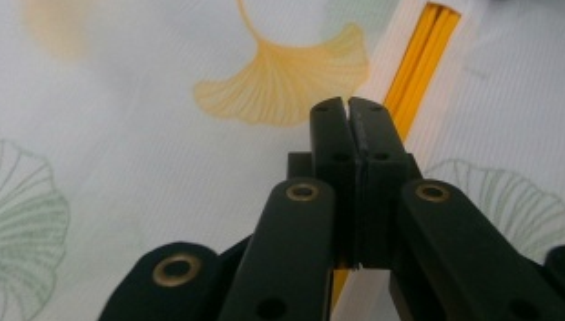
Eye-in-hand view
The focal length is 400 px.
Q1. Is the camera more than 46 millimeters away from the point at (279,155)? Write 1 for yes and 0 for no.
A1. 1

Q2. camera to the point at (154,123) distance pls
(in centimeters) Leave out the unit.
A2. 11.8

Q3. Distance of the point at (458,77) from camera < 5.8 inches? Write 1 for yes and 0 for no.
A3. 1

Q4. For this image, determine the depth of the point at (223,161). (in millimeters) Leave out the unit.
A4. 112

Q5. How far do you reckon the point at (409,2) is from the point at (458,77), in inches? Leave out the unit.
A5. 1.2

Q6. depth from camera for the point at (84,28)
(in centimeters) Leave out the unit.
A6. 13.3

